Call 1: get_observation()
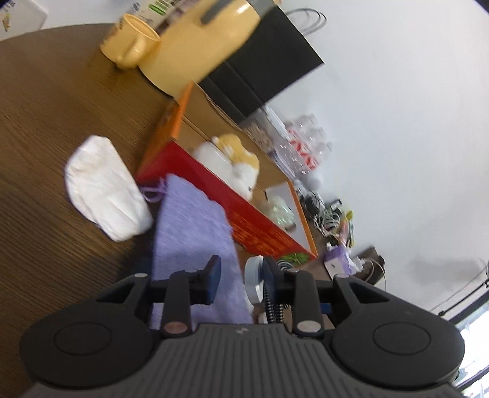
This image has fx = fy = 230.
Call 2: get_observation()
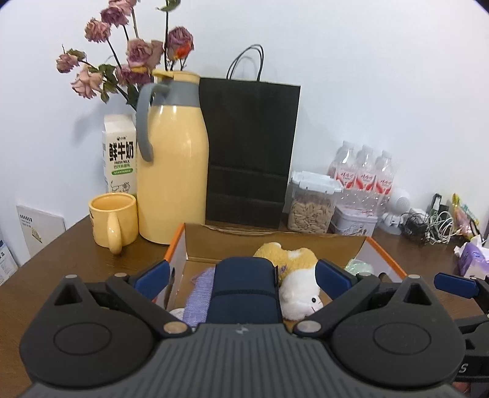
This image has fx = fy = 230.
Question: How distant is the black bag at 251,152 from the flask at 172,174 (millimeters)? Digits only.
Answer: 190

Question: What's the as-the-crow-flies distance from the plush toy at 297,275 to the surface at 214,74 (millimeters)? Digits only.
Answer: 517

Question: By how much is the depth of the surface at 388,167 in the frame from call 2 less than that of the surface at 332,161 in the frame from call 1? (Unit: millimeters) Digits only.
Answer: 273

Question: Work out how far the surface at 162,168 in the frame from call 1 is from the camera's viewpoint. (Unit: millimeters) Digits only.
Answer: 220

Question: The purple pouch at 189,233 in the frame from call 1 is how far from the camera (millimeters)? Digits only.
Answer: 197

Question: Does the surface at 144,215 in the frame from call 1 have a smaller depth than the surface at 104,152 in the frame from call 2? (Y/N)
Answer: Y

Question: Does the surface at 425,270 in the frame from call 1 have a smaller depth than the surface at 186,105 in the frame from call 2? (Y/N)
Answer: N

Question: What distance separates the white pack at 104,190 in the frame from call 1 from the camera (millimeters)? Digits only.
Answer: 180

